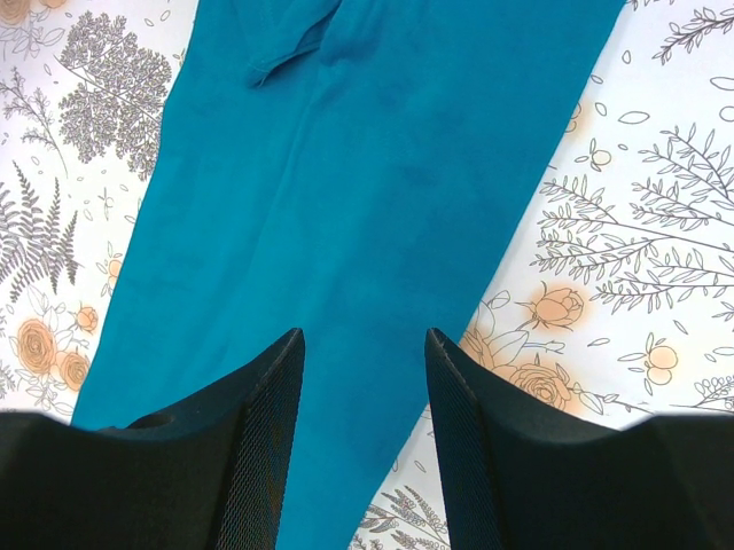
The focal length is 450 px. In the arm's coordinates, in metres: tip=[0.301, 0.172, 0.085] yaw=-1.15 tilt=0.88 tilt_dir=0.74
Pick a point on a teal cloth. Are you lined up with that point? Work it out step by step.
Teal cloth: pixel (358, 148)
Where the gripper would land if lowered vertically: (416, 314)
Error right in the image ≈ -0.028 m
Error up in the image ≈ 0.078 m
Image right, in the arm's axes = (cos(yaw), sin(yaw)) = (cos(-1.15), sin(-1.15)) = (0.408, -0.913)
Image up, in the arm's axes = (-sin(yaw), cos(yaw)) = (0.913, 0.408)
Move = error right · image right + error up · image up = -0.028 · (0.408, -0.913) + 0.078 · (0.913, 0.408) = (0.060, 0.057) m
New position = tip + move = (0.301, 0.172) + (0.060, 0.057) = (0.361, 0.229) m
Distance to move = √(0.060² + 0.057²) = 0.083 m
Lined up (within 0.02 m)? 0.083 ≥ 0.02, so no
